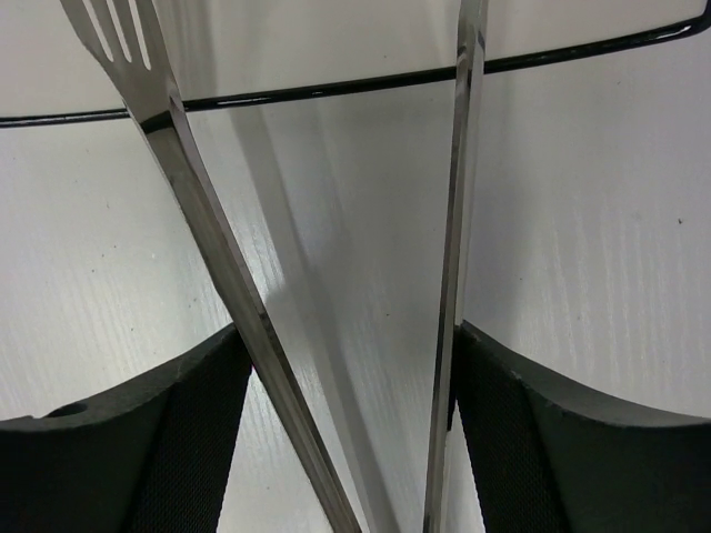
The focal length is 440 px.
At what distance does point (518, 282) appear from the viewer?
0.146 metres

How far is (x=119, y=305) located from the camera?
165 mm

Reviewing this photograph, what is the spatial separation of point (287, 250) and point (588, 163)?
102 mm

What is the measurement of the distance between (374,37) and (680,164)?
0.336 feet

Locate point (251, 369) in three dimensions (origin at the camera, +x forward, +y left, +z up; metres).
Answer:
(0.152, 0.036, -0.036)

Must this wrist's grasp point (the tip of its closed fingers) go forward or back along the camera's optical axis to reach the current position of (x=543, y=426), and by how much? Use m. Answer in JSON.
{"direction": "back", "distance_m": 0.073}

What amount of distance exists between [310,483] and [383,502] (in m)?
0.030

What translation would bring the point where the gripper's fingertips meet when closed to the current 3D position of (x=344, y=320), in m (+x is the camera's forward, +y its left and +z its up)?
(0.007, 0.001, 0.002)

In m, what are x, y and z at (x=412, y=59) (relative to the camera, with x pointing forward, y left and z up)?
(0.134, -0.018, 0.065)

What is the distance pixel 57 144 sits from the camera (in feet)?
0.509

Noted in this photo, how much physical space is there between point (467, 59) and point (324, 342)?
0.344 feet

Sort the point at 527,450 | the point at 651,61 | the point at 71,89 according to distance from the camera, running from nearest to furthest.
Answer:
the point at 527,450 → the point at 651,61 → the point at 71,89

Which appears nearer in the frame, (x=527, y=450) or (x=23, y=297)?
(x=527, y=450)

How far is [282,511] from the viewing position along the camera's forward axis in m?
0.175

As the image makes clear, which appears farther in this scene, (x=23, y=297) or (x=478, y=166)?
(x=23, y=297)

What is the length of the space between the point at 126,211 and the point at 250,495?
12.2 cm

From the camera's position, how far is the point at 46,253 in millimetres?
164

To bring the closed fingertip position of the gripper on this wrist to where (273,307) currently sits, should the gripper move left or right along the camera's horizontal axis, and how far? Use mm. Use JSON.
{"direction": "left", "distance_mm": 27}

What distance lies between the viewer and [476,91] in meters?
0.135

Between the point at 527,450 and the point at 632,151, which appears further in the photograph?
the point at 632,151

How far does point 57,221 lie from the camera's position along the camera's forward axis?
0.528 ft

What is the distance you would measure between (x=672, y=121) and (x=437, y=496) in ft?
0.499

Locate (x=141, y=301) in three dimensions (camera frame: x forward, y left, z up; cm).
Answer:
(16.4, 8.0, -1.3)

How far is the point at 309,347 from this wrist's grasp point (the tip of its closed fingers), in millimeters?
19

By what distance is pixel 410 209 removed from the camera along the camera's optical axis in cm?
14.5

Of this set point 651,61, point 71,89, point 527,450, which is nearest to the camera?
point 527,450

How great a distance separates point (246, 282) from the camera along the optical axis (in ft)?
0.478
